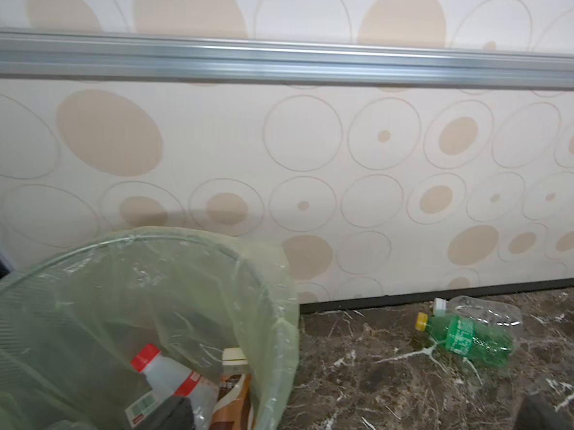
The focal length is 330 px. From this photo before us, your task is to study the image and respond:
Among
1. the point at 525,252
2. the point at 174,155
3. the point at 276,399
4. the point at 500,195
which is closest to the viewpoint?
the point at 276,399

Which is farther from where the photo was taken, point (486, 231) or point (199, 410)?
point (486, 231)

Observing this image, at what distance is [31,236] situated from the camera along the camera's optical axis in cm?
53.1

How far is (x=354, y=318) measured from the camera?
1.943 feet

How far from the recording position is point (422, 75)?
35.0 centimetres

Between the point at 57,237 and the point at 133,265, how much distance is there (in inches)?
9.20

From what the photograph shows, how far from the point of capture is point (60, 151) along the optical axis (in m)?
0.452

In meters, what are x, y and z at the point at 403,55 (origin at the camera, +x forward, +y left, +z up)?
(0.342, -0.128, 0.162)

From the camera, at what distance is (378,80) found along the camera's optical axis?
0.357 m

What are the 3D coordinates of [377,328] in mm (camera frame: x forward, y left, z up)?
(575, -170, -197)

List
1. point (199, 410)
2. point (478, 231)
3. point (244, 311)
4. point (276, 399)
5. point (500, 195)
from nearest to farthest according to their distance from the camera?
point (276, 399) → point (244, 311) → point (199, 410) → point (500, 195) → point (478, 231)

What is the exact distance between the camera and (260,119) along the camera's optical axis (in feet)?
1.394

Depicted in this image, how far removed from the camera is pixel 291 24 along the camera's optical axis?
354mm

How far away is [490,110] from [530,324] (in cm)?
41.4

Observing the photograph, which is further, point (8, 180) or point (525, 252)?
point (525, 252)

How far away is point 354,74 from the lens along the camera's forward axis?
35.3 centimetres

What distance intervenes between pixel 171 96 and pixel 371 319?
17.97 inches

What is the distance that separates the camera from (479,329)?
1.628 feet

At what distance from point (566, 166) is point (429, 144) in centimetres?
26.1

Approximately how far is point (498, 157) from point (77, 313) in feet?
1.859

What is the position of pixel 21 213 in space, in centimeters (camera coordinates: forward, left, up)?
(50.7, 33.6, -0.1)

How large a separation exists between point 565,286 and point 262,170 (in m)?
0.685

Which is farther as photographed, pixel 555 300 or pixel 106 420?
pixel 555 300
